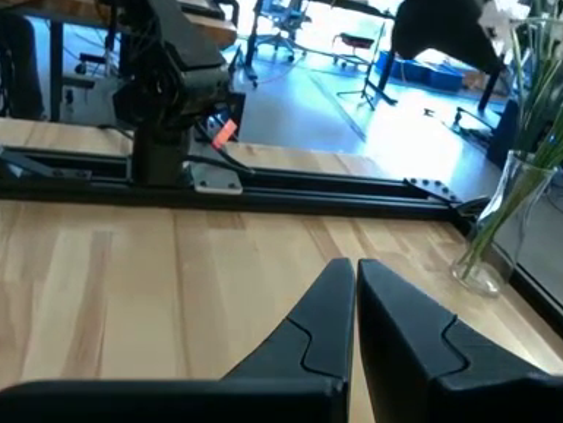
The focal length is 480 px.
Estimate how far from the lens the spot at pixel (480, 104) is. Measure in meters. About 4.271 meters.
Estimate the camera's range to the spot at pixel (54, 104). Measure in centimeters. About 223.8 centimeters.
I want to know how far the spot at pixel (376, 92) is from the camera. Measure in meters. About 4.401 meters.
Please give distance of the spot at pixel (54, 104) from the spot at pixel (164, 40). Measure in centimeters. About 207.1 centimeters.
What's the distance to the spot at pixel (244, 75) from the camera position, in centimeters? About 395.1 centimeters.
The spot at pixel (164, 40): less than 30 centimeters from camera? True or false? False.
